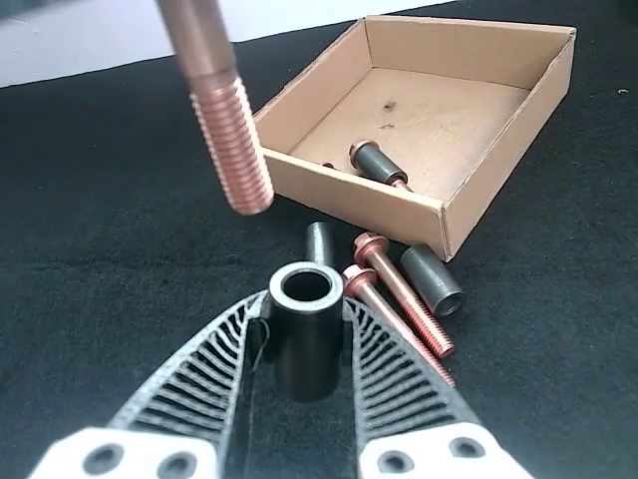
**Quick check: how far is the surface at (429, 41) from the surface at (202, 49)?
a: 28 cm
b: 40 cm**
a

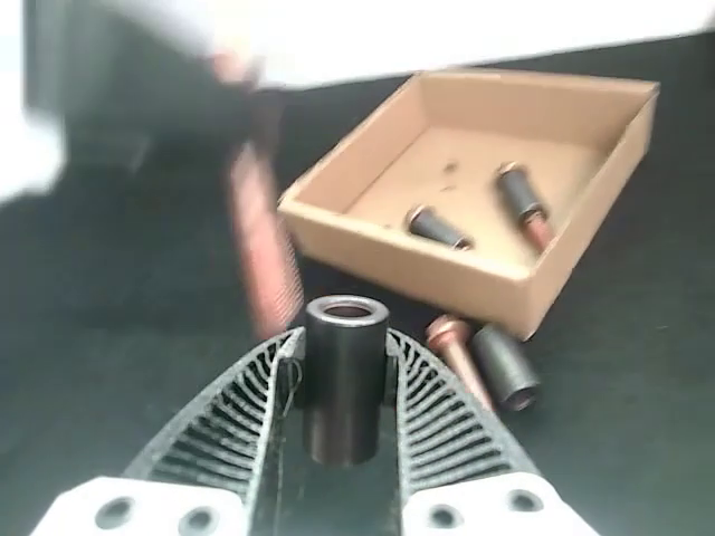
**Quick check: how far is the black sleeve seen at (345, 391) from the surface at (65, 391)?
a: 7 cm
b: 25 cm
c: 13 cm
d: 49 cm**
b

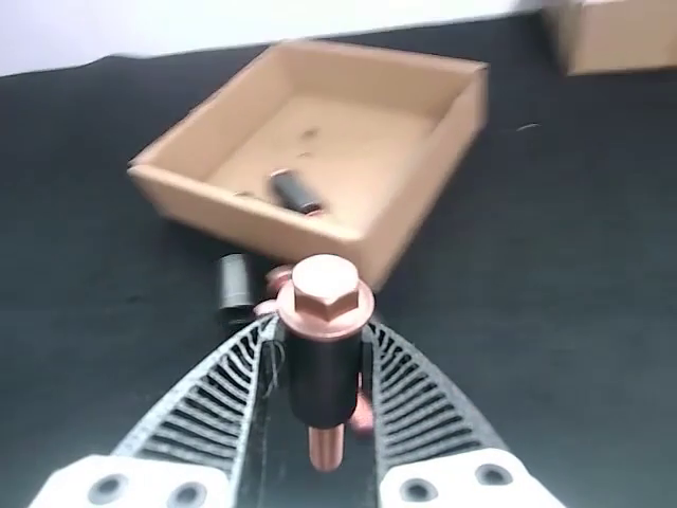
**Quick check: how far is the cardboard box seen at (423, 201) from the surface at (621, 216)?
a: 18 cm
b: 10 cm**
b

